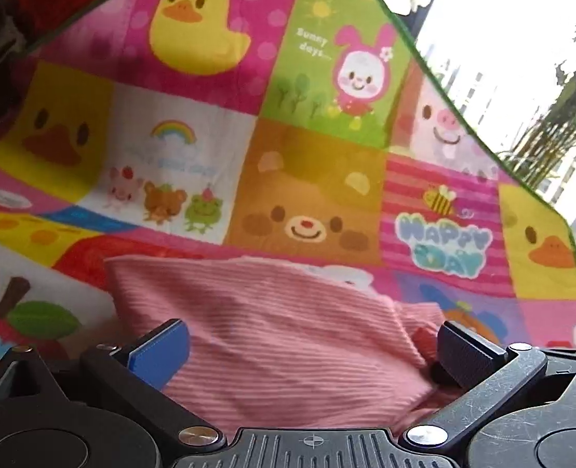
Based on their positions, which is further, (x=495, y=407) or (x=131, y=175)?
(x=131, y=175)

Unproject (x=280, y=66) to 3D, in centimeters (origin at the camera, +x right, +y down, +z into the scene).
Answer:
(-1.1, -20.6, 44.9)

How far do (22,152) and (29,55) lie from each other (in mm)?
162

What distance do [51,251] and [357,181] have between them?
1.280ft

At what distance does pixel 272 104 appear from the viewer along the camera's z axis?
467 mm

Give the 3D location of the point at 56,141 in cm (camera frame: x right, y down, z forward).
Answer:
(-33.2, -13.0, 47.5)

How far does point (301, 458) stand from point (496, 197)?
58.7 centimetres

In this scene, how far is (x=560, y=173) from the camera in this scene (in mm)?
1520

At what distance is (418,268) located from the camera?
1.559 ft

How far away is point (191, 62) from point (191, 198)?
0.17 m

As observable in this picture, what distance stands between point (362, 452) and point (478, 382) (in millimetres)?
64

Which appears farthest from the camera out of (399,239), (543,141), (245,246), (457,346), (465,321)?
(543,141)

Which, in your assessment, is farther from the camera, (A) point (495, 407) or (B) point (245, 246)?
(B) point (245, 246)

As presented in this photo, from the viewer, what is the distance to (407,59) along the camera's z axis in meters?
0.50

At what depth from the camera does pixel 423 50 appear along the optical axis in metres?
2.52

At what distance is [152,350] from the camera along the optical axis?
108 mm

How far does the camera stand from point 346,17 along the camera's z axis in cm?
44.9

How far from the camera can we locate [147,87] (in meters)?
0.43

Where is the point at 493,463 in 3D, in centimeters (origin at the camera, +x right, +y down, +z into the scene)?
(3.3, 3.8, 4.9)

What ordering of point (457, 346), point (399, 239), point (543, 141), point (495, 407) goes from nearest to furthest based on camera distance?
point (495, 407) → point (457, 346) → point (399, 239) → point (543, 141)

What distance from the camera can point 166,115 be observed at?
43.9cm

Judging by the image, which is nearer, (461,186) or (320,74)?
(320,74)

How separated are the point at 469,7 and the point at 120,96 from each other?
2637mm
